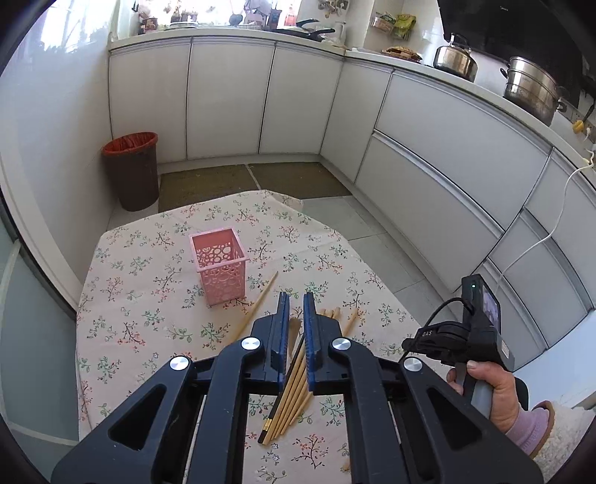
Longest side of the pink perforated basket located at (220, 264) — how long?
11.5 centimeters
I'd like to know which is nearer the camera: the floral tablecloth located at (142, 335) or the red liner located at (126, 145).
the floral tablecloth
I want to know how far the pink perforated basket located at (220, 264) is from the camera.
29.7 centimeters
